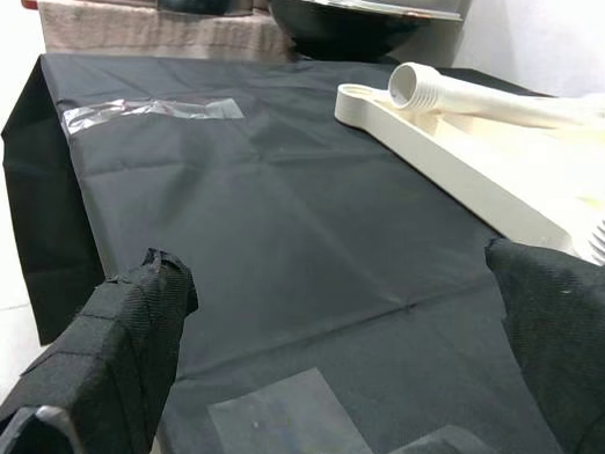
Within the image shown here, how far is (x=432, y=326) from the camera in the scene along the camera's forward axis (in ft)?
0.823

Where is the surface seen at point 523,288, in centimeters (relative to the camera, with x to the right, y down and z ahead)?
(4.2, 1.2, 8.9)

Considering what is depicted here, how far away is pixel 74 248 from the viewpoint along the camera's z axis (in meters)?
0.757

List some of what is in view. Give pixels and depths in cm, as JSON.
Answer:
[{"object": "corner socket", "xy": [428, 86], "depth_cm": 46.1}]

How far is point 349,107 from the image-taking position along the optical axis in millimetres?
509

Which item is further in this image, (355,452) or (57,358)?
(355,452)

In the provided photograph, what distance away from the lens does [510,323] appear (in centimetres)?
9.4

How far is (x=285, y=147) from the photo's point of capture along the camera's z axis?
42.4cm

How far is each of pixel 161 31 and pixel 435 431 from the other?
1.041 meters

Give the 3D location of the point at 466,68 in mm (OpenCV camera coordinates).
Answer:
(337, -325, 944)

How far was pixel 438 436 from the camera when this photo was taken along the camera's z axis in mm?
191

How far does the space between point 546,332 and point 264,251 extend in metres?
0.215

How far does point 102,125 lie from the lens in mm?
408

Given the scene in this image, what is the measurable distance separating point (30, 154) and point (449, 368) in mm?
635

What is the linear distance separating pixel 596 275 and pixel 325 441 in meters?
0.138

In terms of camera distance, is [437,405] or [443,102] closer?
[437,405]

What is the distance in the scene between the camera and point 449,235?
1.121ft

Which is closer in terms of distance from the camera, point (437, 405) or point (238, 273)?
point (437, 405)
